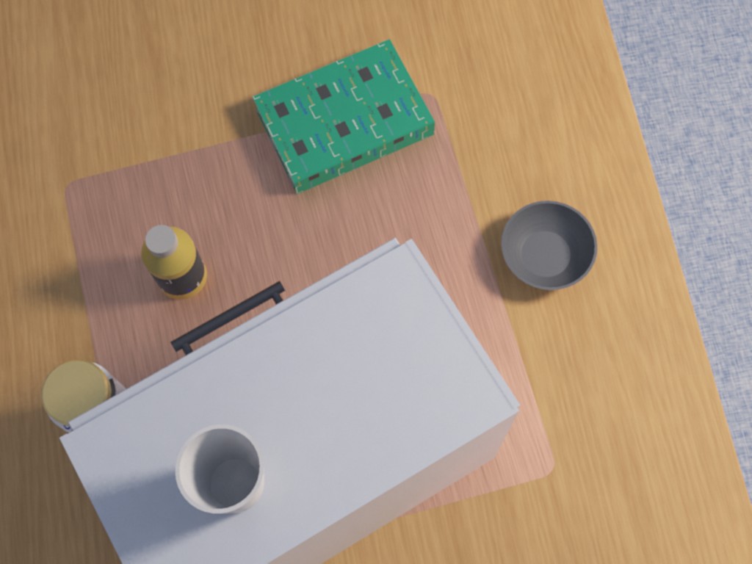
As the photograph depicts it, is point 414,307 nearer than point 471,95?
Yes

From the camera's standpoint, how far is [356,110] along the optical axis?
118.8cm

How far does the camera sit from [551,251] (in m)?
1.16

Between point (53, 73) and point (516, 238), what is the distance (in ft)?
1.89

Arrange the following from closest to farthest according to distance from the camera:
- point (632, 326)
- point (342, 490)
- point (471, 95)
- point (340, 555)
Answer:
point (342, 490)
point (340, 555)
point (632, 326)
point (471, 95)

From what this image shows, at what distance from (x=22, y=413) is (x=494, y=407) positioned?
1.744 ft

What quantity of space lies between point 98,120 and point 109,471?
51.1cm

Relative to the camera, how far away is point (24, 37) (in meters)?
1.26

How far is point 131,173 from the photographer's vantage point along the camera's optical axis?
120.4cm

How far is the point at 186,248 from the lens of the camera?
3.540 ft

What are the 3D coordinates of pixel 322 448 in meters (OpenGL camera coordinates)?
(-0.044, -0.135, -0.863)

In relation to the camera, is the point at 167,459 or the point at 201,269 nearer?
the point at 167,459

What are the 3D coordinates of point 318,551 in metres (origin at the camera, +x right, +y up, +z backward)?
(-0.052, -0.244, -0.957)

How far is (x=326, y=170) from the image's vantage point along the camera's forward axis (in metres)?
1.17

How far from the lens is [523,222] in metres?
1.16

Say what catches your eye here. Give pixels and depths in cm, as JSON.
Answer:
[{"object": "cup", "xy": [220, 470], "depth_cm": 85.4}, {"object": "book", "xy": [344, 116], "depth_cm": 118.6}]

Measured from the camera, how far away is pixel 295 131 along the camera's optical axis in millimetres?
1182

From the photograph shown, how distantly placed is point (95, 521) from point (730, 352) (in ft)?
4.01
